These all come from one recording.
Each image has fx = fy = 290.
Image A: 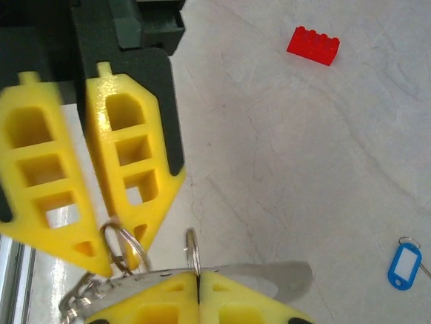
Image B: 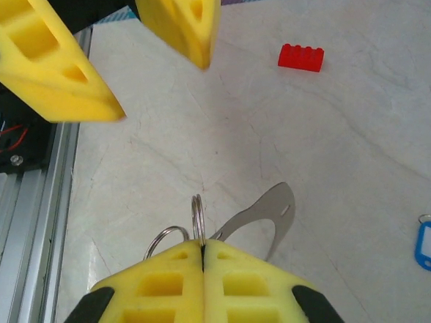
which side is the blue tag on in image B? right
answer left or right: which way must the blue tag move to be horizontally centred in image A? left
